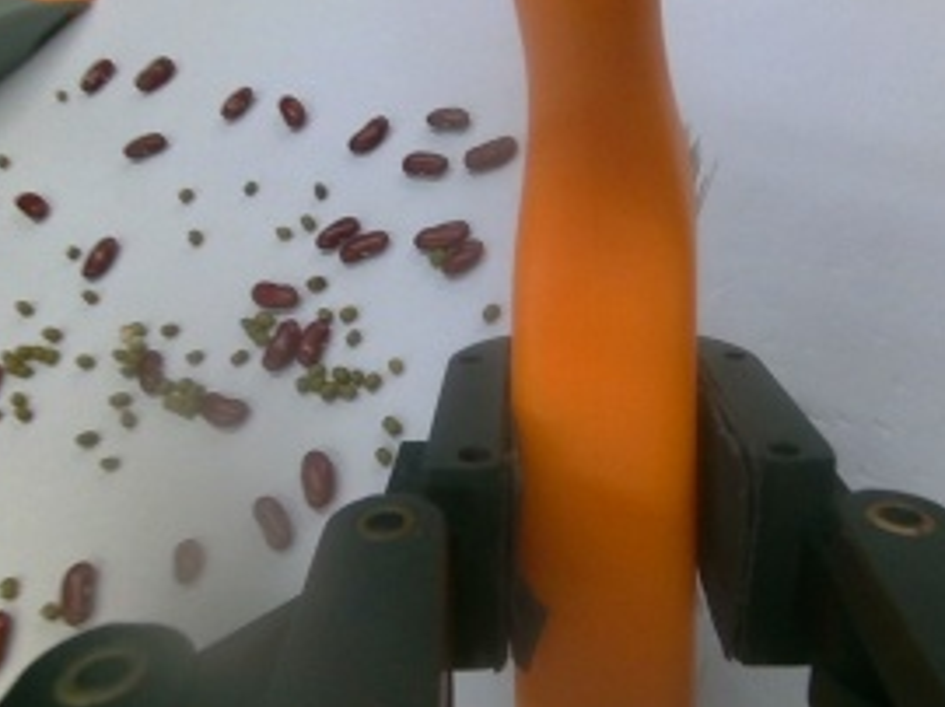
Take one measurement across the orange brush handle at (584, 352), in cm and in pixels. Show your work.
Physical size ≈ 2.1 cm
Opposite edges: (511, 354), (693, 351)
Apparent size = √((693 - 511)² + (354 - 351)²) = 182 px
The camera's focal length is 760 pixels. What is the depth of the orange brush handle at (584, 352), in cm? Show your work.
Depth = focal length × physical size / apparent size = 760 × 2.1 / 182 = 8.8 cm
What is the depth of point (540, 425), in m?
0.085
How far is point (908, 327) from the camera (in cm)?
19.4
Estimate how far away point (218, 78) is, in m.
0.291
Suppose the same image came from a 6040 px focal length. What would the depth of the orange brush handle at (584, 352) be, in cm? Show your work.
Depth = focal length × physical size / apparent size = 6040 × 2.1 / 182 = 69.7 cm
